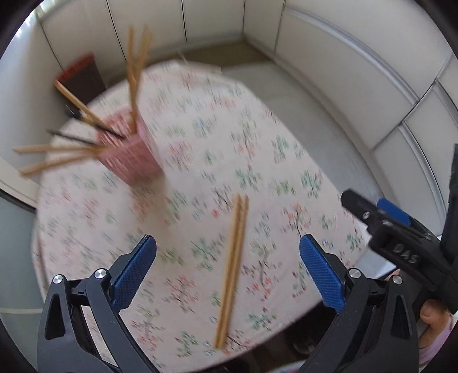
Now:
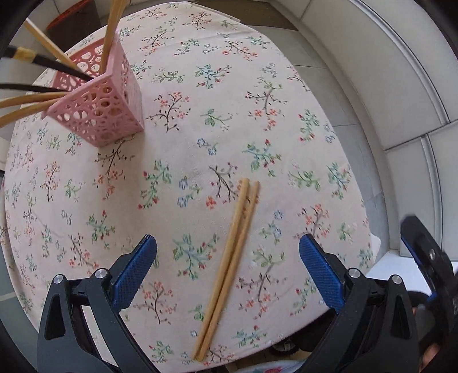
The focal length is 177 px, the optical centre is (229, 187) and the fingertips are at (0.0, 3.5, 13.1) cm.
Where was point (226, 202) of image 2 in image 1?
[225, 211]
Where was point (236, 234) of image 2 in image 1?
[236, 233]
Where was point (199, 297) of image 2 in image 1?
[215, 285]
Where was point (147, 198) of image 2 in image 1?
[171, 216]
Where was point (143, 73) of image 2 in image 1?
[155, 129]
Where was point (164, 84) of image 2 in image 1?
[172, 137]
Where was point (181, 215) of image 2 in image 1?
[196, 224]
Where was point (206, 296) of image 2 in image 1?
[220, 284]
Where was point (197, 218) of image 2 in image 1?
[208, 225]
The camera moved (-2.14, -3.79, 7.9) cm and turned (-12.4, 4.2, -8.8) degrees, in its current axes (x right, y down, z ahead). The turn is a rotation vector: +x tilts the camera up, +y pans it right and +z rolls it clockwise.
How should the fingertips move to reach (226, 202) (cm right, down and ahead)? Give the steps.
Match in image 1: (225, 211)
Lens distortion: small
Corrected for the turn = (225, 211) rotated by (12.4, -4.2, 8.8) degrees = (211, 171)
Parallax in y = 171 - 202 = -31 px
Pixels from centre = 171 - 187 = -16 px
Depth = (focal length · move down - pixels from centre · move ahead) / parallax = (177 · (-3.79) - (-16) · 7.9) / (-31) = (-670.83 - (-126.4)) / (-31) = -544.43 / (-31) = 17.6 cm
Right of the camera = (x - centre x) · depth / focal length = (226 - 229) · 17.6 / 177 = -0.3 cm
Down from the camera = (y - centre y) · depth / focal length = (202 - 187) · 17.6 / 177 = 1.5 cm
From the fingertips = (right, down, depth) - fingertips = (-0.3, 1.5, 17.6) - (0.0, 3.5, 13.1) = (-0.3, -2.0, 4.5) cm
Between the fingers? no
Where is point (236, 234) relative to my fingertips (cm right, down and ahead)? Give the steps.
Match in image 1: (236, 233)
Lens distortion: small
Corrected for the turn = (236, 233) rotated by (12.4, -4.2, 8.8) degrees = (219, 193)
Parallax in y = 193 - 234 = -41 px
Pixels from centre = 193 - 187 = 6 px
Depth = (focal length · move down - pixels from centre · move ahead) / parallax = (177 · (-3.79) - 6 · 7.9) / (-41) = (-670.83 - 47.4) / (-41) = -718.23 / (-41) = 17.5 cm
Right of the camera = (x - centre x) · depth / focal length = (236 - 229) · 17.5 / 177 = 0.7 cm
Down from the camera = (y - centre y) · depth / focal length = (234 - 187) · 17.5 / 177 = 4.6 cm
From the fingertips = (right, down, depth) - fingertips = (0.7, 4.6, 17.5) - (0.0, 3.5, 13.1) = (0.7, 1.1, 4.4) cm
Between the fingers? no
